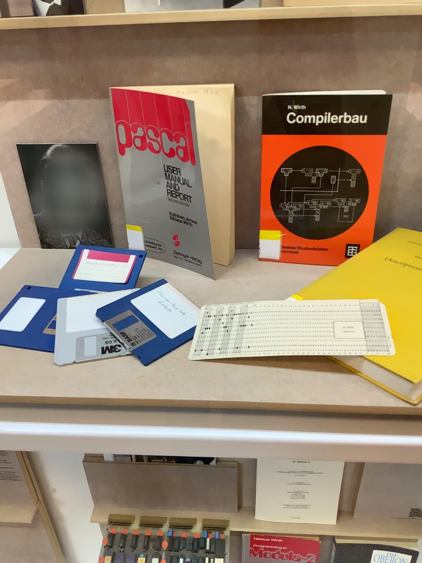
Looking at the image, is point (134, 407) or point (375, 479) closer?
point (134, 407)

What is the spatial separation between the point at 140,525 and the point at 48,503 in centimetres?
26

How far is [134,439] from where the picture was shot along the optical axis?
1.48ft

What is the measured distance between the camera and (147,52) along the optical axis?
0.54 meters

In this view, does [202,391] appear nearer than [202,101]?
Yes

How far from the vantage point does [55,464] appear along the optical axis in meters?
1.03

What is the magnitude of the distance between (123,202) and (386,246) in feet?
1.12

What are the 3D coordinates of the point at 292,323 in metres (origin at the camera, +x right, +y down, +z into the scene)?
(0.08, 0.05, 0.46)

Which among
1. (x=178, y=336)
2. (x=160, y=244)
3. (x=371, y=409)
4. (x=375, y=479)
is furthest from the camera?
(x=375, y=479)

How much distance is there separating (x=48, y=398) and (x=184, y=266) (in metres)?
0.25

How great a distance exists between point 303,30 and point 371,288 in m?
0.29

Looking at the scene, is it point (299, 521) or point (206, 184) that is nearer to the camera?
point (206, 184)

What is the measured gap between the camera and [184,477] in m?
0.98

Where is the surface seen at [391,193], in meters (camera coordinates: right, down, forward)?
(0.24, -0.11, 0.62)

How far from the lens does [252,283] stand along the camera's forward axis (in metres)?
0.57

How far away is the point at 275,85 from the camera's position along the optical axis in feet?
1.80

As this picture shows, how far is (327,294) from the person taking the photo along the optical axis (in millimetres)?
498

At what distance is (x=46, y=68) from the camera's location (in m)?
0.56

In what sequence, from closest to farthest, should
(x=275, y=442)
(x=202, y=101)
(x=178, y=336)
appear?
(x=275, y=442) < (x=178, y=336) < (x=202, y=101)

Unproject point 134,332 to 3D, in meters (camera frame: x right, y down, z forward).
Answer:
(-0.08, 0.06, 0.47)

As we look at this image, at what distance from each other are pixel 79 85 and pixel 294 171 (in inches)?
11.1

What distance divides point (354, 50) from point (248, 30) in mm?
122

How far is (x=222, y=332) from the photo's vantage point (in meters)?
0.48
